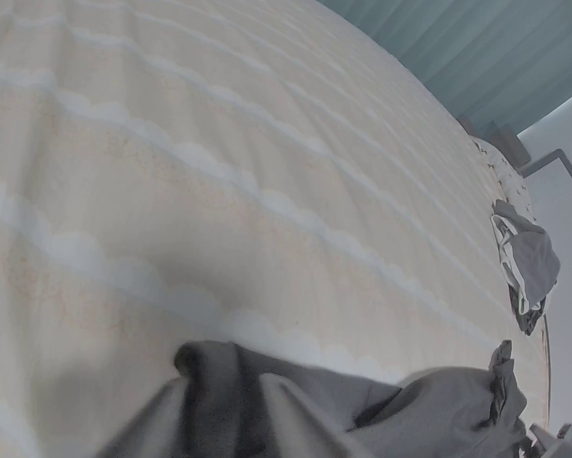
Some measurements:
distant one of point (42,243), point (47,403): Point (42,243)
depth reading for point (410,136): 387 millimetres
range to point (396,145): 322 millimetres
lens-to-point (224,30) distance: 231 millimetres
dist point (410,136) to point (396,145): 95 millimetres
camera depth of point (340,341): 136 millimetres
